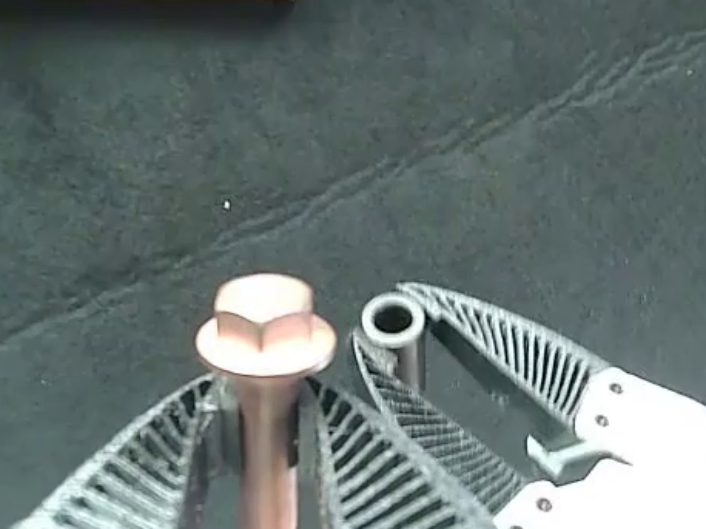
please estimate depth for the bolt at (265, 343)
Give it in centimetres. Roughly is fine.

11 centimetres.

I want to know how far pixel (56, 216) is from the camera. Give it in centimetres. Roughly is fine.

30 centimetres.

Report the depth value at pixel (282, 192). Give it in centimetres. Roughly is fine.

32 centimetres.

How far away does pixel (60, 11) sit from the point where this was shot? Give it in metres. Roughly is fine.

0.31 metres.

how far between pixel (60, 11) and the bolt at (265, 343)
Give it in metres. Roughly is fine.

0.26 metres.

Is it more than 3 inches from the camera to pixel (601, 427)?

Yes.

